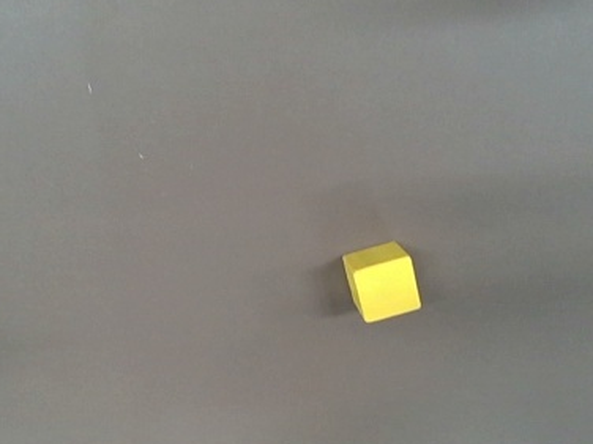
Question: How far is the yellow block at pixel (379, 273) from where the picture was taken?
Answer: 50.3 centimeters

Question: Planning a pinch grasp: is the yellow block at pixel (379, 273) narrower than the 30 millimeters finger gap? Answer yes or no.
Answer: no

